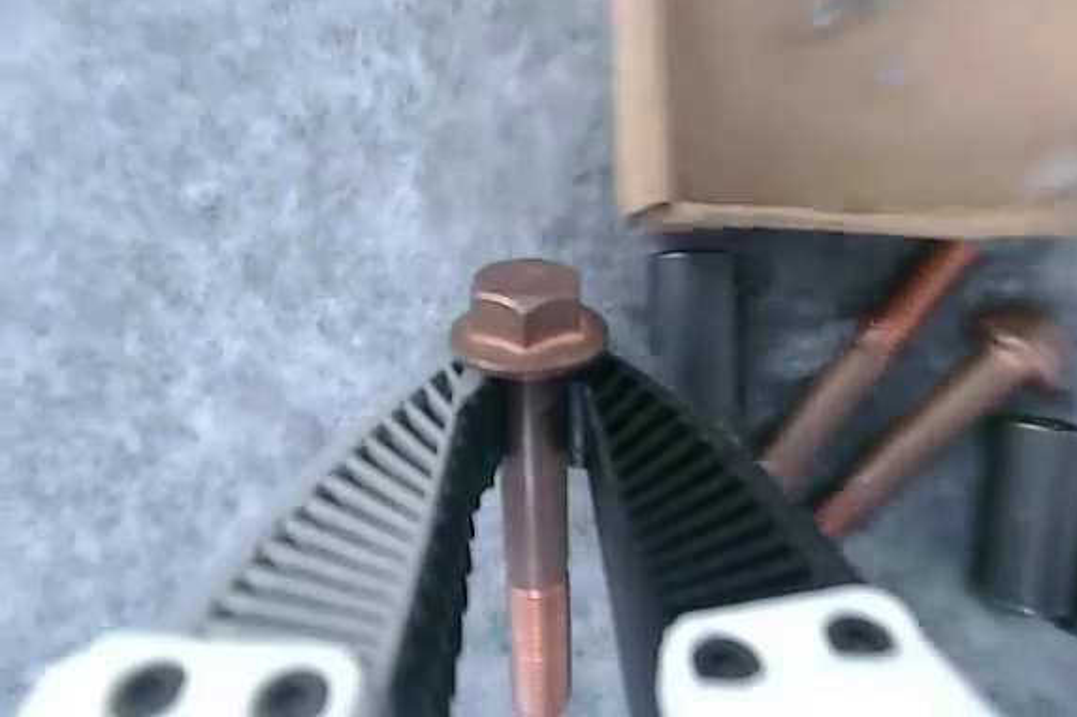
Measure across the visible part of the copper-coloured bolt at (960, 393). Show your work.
Actual size ≈ 4.5 cm
Edges: (854, 470), (1056, 325)
Size in pixels = √((1056 − 854)² + (470 − 325)²) = 249 px
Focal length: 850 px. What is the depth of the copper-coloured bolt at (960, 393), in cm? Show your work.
Distance from the camera = focal length × actual size ÷ size in pixels = 850 × 4.5 ÷ 249 = 15.4 cm
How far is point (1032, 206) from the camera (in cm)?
15.8
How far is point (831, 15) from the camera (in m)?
0.160
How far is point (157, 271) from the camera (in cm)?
16.2
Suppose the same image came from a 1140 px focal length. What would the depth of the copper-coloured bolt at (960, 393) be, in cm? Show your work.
Distance from the camera = focal length × actual size ÷ size in pixels = 1140 × 4.5 ÷ 249 = 20.6 cm
